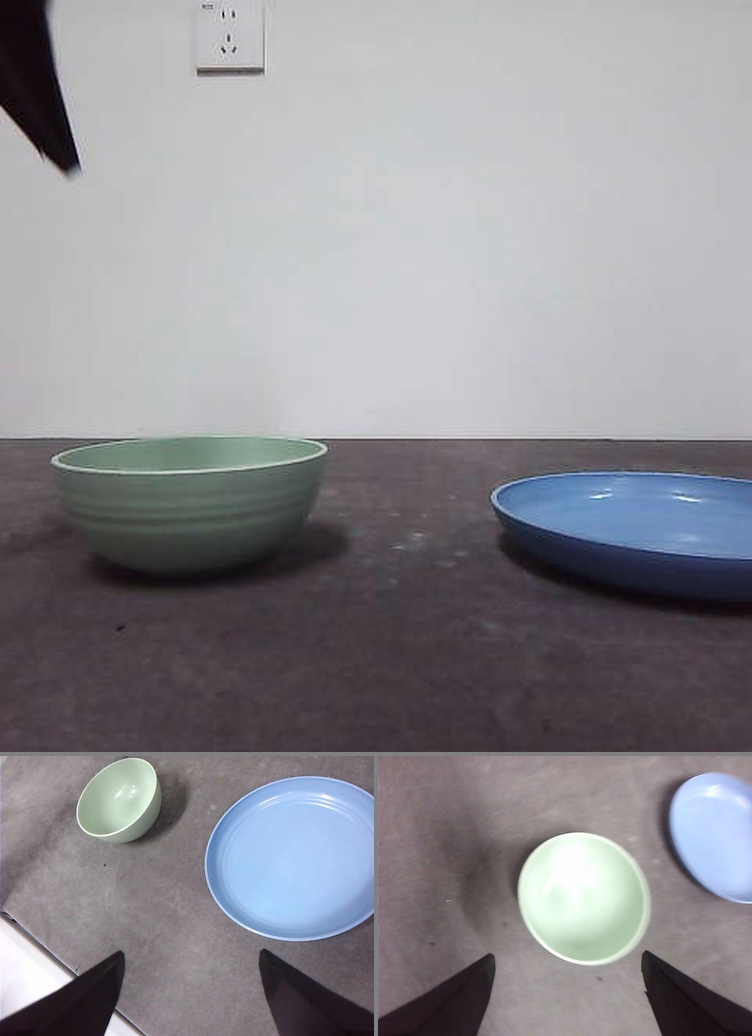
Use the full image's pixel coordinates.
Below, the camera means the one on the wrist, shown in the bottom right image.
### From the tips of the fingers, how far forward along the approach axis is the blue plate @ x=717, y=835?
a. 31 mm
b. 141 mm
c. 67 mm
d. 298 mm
d

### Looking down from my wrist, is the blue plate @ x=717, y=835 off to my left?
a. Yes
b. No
b

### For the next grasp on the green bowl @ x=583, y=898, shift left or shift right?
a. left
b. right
b

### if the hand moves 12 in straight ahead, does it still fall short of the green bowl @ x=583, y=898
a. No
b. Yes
a

